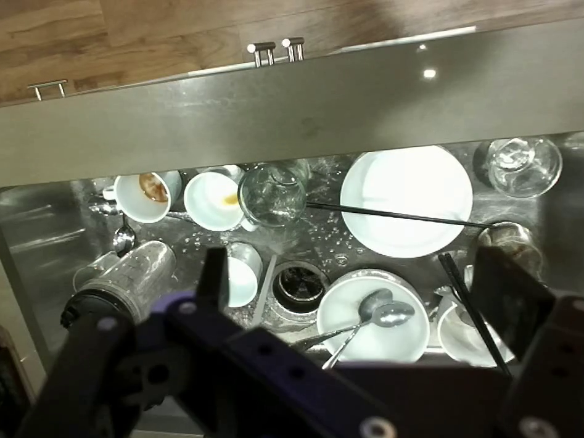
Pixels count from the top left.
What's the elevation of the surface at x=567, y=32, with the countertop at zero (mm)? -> 0 millimetres
